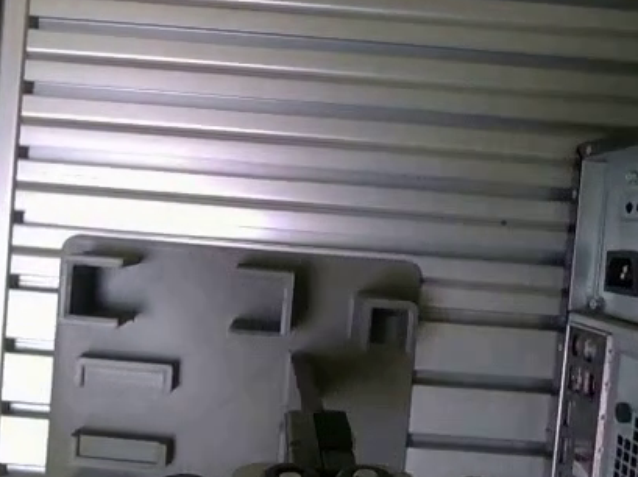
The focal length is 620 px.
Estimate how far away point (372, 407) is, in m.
0.37
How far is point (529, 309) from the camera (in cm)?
37.5
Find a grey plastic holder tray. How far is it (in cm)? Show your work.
Position in the image: (178, 335)
Opposite edges: (54, 379), (408, 407)
Size in the image = sqrt((408 - 54)**2 + (407 - 379)**2) = 355 px
Physical size ~ 21.4 cm
Depth = focal length * physical size / size in the image = 620 * 21.4 / 355 = 37.4 cm
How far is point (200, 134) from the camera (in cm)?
37.5
